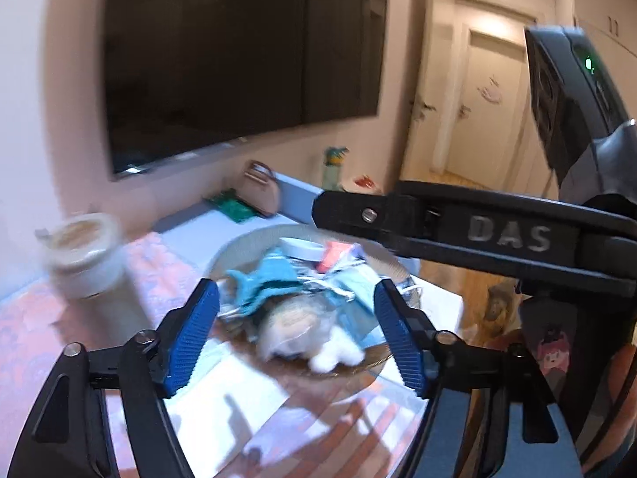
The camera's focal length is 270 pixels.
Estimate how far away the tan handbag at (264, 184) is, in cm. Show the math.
Actual size ≈ 9.4 cm
Edge pixels: (252, 207), (272, 170)
Size in pixels = √((272 - 252)² + (207 - 170)²) = 42 px
Distance = focal length × actual size / size in pixels = 270 × 9.4 / 42 = 60.4 cm
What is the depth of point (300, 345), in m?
0.24
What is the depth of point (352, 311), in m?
0.27
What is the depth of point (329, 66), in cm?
64.8
